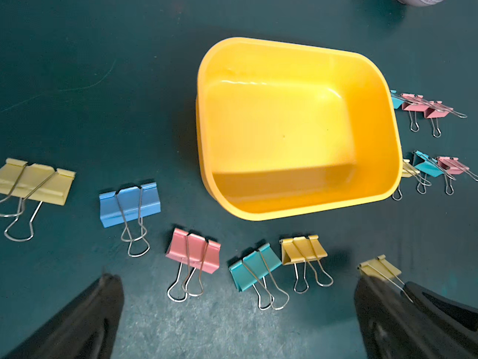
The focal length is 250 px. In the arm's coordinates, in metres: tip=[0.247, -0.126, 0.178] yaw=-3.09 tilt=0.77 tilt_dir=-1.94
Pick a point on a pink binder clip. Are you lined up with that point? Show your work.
Pink binder clip: at (192, 251)
Going straight down, the gripper lands at: (178, 239)
Gap right in the image: about 0.014 m
Gap up in the image: about -0.010 m
Image right, in the arm's axes = (cos(yaw), sin(yaw)) = (cos(-3.09), sin(-3.09)) = (-0.999, -0.052)
Image up, in the arm's axes = (-sin(yaw), cos(yaw)) = (0.052, -0.999)
Move = gap right * image right + gap up * image up = 0.014 * (-0.999, -0.052) + (-0.010) * (0.052, -0.999) = (-0.015, 0.009) m
Target = tip + move = (0.247, -0.126) + (-0.015, 0.009) = (0.232, -0.117) m
Length of the move = sqrt((-0.015)^2 + 0.009^2) = 0.017 m
Lined up (within 0.02 m)? 0.017 < 0.02, so yes
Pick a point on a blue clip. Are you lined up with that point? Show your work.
Blue clip: at (113, 210)
Going straight down, the gripper lands at: (178, 239)
Gap right in the image: about -0.060 m
Gap up in the image: about 0.027 m
Image right, in the arm's axes = (cos(yaw), sin(yaw)) = (cos(-3.09), sin(-3.09)) = (-0.999, -0.052)
Image up, in the arm's axes = (-sin(yaw), cos(yaw)) = (0.052, -0.999)
Move = gap right * image right + gap up * image up = -0.060 * (-0.999, -0.052) + 0.027 * (0.052, -0.999) = (0.061, -0.024) m
Target = tip + move = (0.247, -0.126) + (0.061, -0.024) = (0.308, -0.150) m
Length of the move = sqrt(0.061^2 + (-0.024)^2) = 0.066 m
Lined up (within 0.02 m)? 0.066 >= 0.02, so no
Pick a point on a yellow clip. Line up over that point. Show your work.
Yellow clip: at (54, 190)
Going straight down, the gripper lands at: (178, 239)
Gap right in the image: about -0.105 m
Gap up in the image: about 0.042 m
Image right, in the arm's axes = (cos(yaw), sin(yaw)) = (cos(-3.09), sin(-3.09)) = (-0.999, -0.052)
Image up, in the arm's axes = (-sin(yaw), cos(yaw)) = (0.052, -0.999)
Move = gap right * image right + gap up * image up = -0.105 * (-0.999, -0.052) + 0.042 * (0.052, -0.999) = (0.107, -0.036) m
Target = tip + move = (0.247, -0.126) + (0.107, -0.036) = (0.354, -0.162) m
Length of the move = sqrt(0.107^2 + (-0.036)^2) = 0.113 m
Lined up before the move (within 0.02 m)? 0.113 >= 0.02, so no
